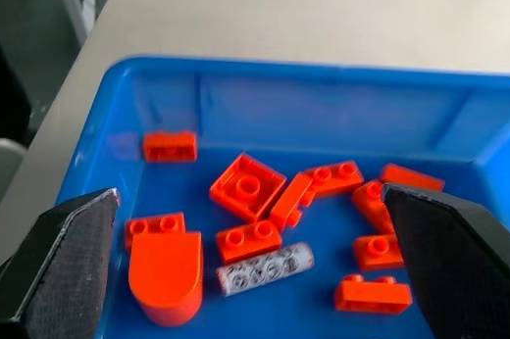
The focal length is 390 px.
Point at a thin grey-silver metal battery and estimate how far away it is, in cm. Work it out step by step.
Location: (259, 270)
Endpoints: (219, 283), (312, 253)
Apparent span = √((312 - 219)² + (283 - 253)²) = 98 px
True span ≈ 4.6 cm
Distance from the camera = focal length · true span / apparent span = 390 · 4.6 / 98 = 18.3 cm
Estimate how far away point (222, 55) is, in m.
0.301
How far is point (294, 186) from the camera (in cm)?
20.6
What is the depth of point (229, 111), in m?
0.216
